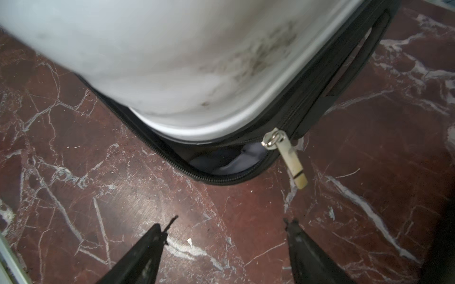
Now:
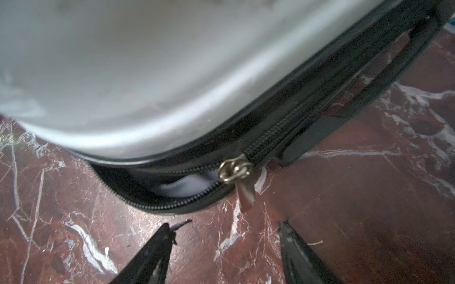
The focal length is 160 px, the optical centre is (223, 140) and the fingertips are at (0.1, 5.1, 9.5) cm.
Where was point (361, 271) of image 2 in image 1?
[390, 178]
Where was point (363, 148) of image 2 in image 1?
[367, 93]
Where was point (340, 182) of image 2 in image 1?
[359, 122]
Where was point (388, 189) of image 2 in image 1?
[392, 117]
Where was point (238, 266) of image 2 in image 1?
[305, 209]
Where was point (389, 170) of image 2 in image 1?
[388, 104]
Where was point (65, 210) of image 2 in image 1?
[134, 224]
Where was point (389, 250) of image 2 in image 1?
[404, 158]
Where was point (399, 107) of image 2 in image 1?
[382, 56]
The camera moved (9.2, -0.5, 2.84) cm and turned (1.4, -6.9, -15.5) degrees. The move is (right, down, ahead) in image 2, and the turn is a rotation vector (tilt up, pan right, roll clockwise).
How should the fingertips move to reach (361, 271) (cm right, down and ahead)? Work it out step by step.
Match in image 1: (390, 178)
Lens distortion: small
With the camera's turn undone = (390, 178) rotated by (-1.4, 6.9, 15.5) degrees = (418, 241)
Disparity in x = 418 - 361 = 57 px
Pixels from centre = 418 - 223 = 195 px
Depth = (focal length * move right - pixels from centre * move ahead) / disparity = (160 * 9.2 - 195 * 2.84) / 57 = (1472 - 553.8) / 57 = 918.2 / 57 = 16.1 cm
Right of the camera ~ 13.9 cm
Down from the camera ~ 12.4 cm
Offset = (right, down, depth) - fingertips = (13.9, 12.4, 16.1) - (0.1, 5.1, 9.5) = (13.8, 7.3, 6.6) cm
Between the fingers? no
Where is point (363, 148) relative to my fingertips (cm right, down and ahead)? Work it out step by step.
Match in image 1: (367, 93)
Lens distortion: small
With the camera's turn undone = (367, 93) rotated by (-1.4, 6.9, 15.5) degrees = (414, 139)
Disparity in x = 414 - 363 = 51 px
Pixels from centre = 414 - 223 = 191 px
Depth = (focal length * move right - pixels from centre * move ahead) / disparity = (160 * 9.2 - 191 * 2.84) / 51 = (1472 - 542.44) / 51 = 929.56 / 51 = 18.2 cm
Right of the camera = (x - centre x) * depth / focal length = (363 - 223) * 18.2 / 160 = 15.9 cm
Down from the camera = (y - centre y) * depth / focal length = (148 - 140) * 18.2 / 160 = 0.9 cm
Offset = (right, down, depth) - fingertips = (15.9, 0.9, 18.2) - (0.1, 5.1, 9.5) = (15.8, -4.2, 8.7) cm
Between the fingers? no
